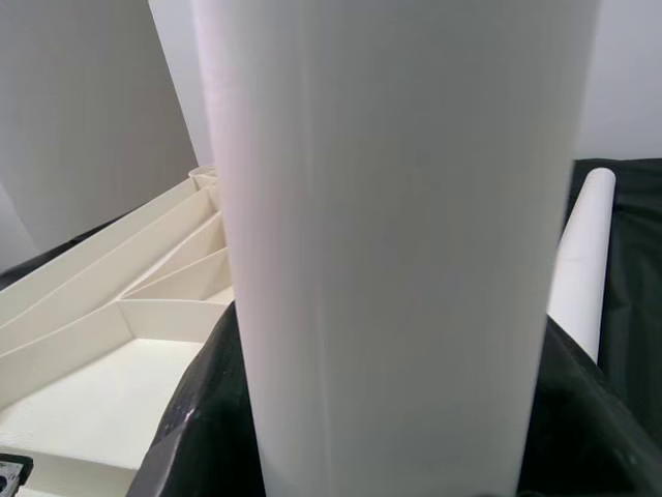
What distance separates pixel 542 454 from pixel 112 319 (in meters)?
0.286

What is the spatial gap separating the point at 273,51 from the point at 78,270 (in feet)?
1.207

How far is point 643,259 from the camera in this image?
0.962 ft

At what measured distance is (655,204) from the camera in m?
0.368

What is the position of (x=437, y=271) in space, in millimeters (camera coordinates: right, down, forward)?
(13, 4, 53)

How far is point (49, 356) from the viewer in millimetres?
260

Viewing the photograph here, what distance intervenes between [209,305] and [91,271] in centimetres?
13.3

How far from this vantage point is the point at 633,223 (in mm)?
342

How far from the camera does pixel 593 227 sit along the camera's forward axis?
1.031ft

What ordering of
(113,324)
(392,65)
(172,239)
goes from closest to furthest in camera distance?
(392,65) → (113,324) → (172,239)

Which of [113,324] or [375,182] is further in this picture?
[113,324]

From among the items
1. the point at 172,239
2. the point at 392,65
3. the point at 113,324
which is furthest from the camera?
the point at 172,239

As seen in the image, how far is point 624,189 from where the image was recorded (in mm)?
400

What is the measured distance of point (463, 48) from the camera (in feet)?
0.149

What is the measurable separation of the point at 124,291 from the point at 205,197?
5.76 inches

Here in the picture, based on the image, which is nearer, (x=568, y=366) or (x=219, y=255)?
(x=568, y=366)

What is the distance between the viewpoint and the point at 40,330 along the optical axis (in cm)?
28.5

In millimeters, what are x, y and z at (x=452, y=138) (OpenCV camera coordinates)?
(14, -12, 48)

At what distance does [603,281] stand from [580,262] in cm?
1.8

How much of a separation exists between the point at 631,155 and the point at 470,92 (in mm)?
520

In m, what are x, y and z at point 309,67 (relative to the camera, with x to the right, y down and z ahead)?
(-0.002, -0.020, 0.047)

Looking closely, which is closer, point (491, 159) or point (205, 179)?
point (491, 159)

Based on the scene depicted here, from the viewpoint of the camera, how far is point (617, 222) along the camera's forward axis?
1.134 ft
